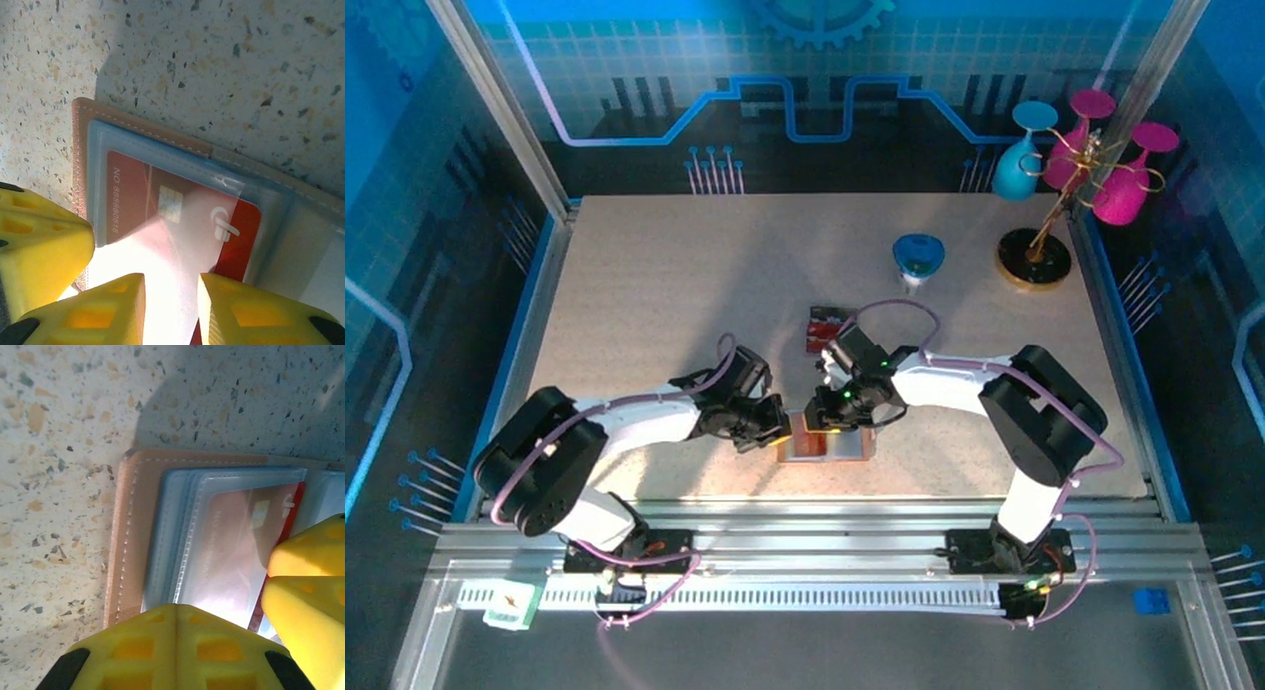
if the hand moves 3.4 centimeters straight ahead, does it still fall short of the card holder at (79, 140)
yes
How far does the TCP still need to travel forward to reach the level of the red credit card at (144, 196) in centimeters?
Along the tool axis, the red credit card at (144, 196) sits beyond the tool tip by 2.5 centimeters.
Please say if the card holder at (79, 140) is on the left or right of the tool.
With respect to the fingers, the card holder at (79, 140) is located on the left.
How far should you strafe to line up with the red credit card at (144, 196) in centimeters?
Taken left-right from the claw, the red credit card at (144, 196) is located 1.0 centimeters left.
